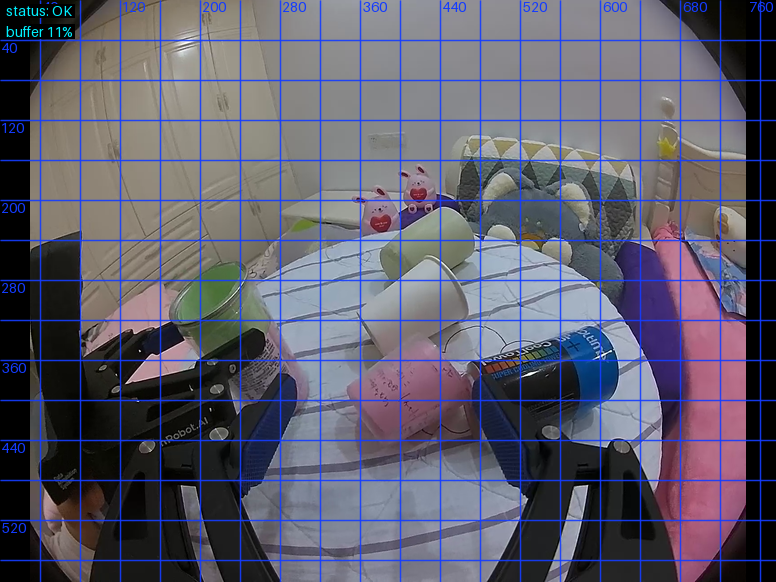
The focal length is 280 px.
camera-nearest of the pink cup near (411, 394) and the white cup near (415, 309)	pink cup
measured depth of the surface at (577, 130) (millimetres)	678
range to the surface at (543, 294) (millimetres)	291
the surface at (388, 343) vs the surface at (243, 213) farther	surface at (243, 213)
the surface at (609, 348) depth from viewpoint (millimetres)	149
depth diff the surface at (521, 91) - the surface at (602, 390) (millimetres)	578
